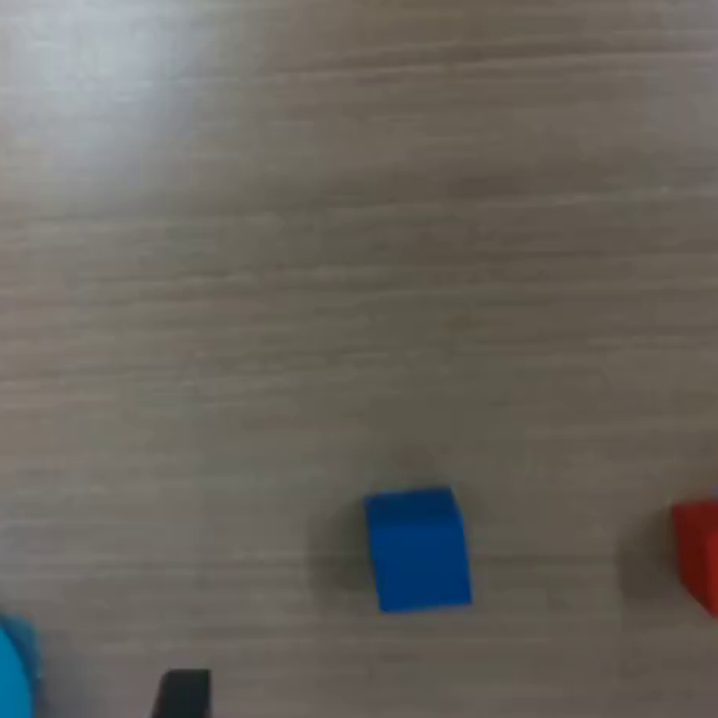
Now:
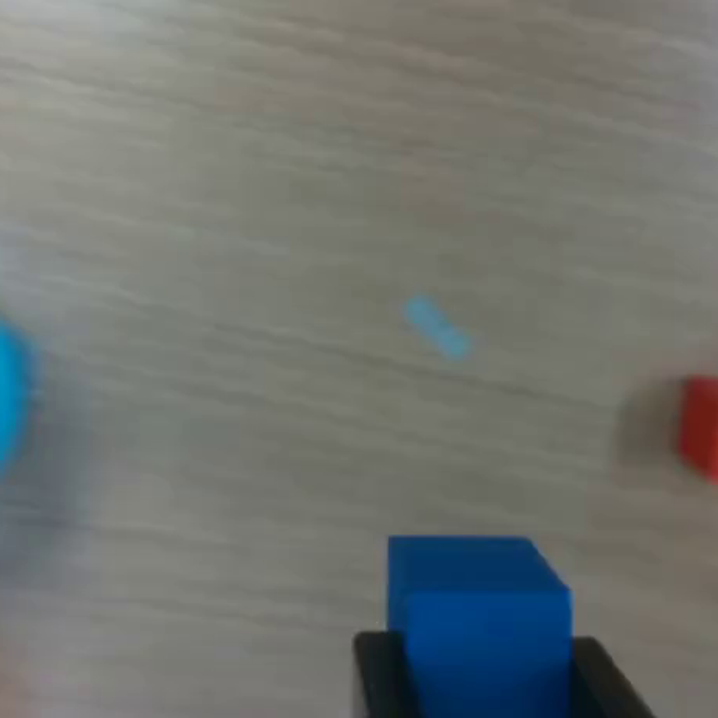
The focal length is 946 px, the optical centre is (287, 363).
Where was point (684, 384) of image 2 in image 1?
[672, 512]
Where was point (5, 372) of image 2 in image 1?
[11, 666]
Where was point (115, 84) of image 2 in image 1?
[55, 375]
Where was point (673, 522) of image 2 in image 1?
[704, 652]
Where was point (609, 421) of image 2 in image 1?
[608, 568]
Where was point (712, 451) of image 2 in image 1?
[709, 587]
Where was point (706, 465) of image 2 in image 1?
[706, 602]
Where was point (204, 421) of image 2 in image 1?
[215, 658]
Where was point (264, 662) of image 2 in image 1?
out of view
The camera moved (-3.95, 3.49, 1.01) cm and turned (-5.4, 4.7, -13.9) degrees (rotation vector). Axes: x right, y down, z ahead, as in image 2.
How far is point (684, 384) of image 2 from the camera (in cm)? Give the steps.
Match in image 1: (672, 512)
Lens distortion: small
Without the rotation = (672, 512) rotated by (5.4, -4.7, 13.9) degrees = (546, 495)
Parallax in x = 546 - 684 = -138 px
Pixels from centre = 546 - 287 = 259 px
Depth = (focal length × move right - pixels from centre × move ahead) / parallax = (946 × (-3.95) - 259 × 1.01) / (-138) = (-3736.7 - 261.59) / (-138) = -3998.29 / (-138) = 29.0 cm
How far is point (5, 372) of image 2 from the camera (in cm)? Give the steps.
Match in image 1: (11, 666)
Lens distortion: small
Without the rotation = (11, 666) rotated by (5.4, -4.7, 13.9) degrees = (-123, 494)
Parallax in x = -123 - 5 = -128 px
Pixels from centre = -123 - 287 = -410 px
Depth = (focal length × move right - pixels from centre × move ahead) / parallax = (946 × (-3.95) - (-410) × 1.01) / (-128) = (-3736.7 - (-414.1)) / (-128) = -3322.6 / (-128) = 26.0 cm
